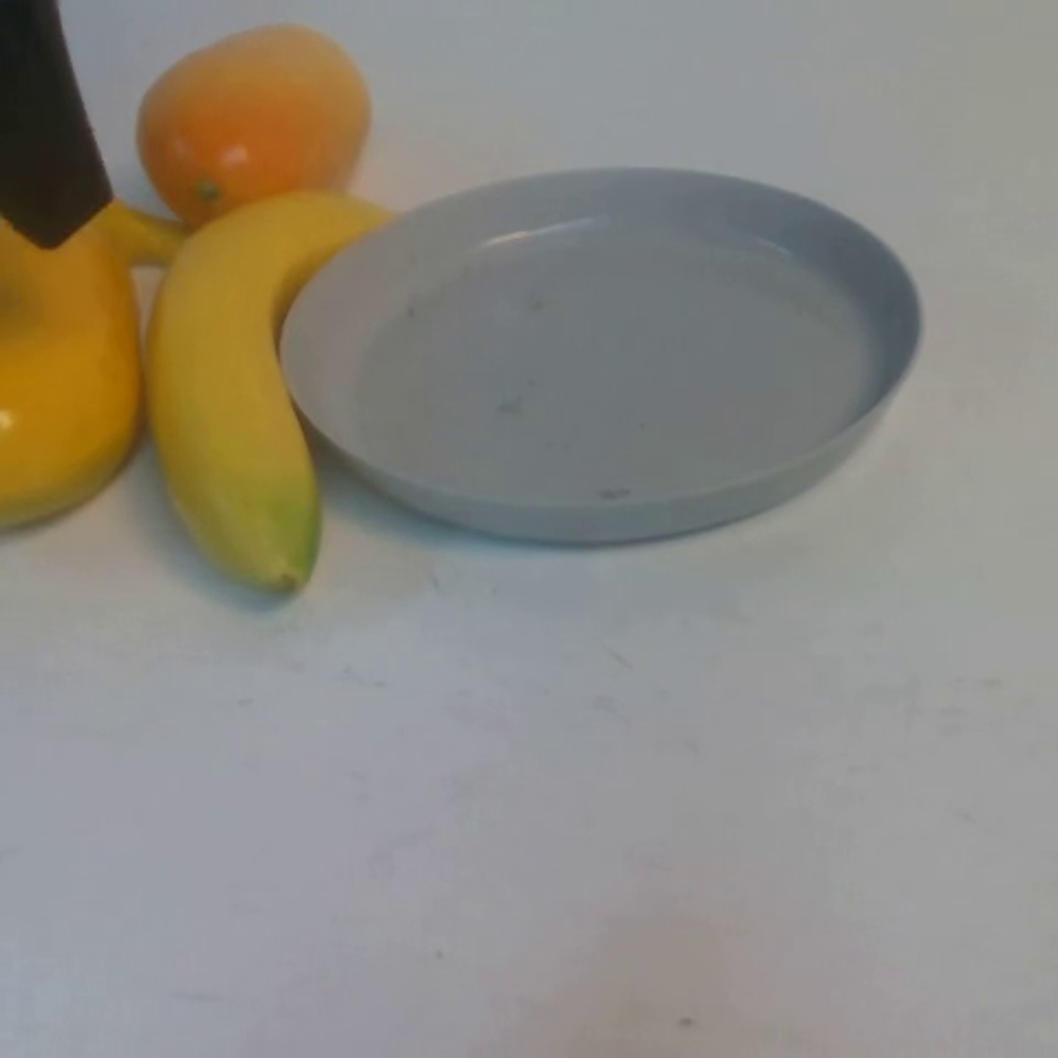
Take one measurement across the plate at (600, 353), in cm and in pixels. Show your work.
True size ≈ 16.6 cm
Opposite edges: (287, 378), (918, 333)
Size in pixels = √((918 − 287)² + (378 − 333)²) = 633 px
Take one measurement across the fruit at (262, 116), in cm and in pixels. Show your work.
True size ≈ 7.9 cm
Opposite edges: (140, 149), (366, 89)
Size in pixels = √((366 − 140)² + (149 − 89)²) = 234 px
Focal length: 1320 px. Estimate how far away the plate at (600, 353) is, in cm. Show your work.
Depth = focal length × true size / size in pixels = 1320 × 16.6 / 633 = 34.6 cm
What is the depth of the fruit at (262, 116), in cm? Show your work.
Depth = focal length × true size / size in pixels = 1320 × 7.9 / 234 = 44.6 cm
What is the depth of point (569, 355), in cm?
37.2
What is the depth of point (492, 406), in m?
0.36
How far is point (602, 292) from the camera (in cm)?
39.5
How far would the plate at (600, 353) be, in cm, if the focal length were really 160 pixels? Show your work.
Depth = focal length × true size / size in pixels = 160 × 16.6 / 633 = 4.2 cm
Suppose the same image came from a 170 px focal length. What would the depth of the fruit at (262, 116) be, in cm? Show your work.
Depth = focal length × true size / size in pixels = 170 × 7.9 / 234 = 5.7 cm
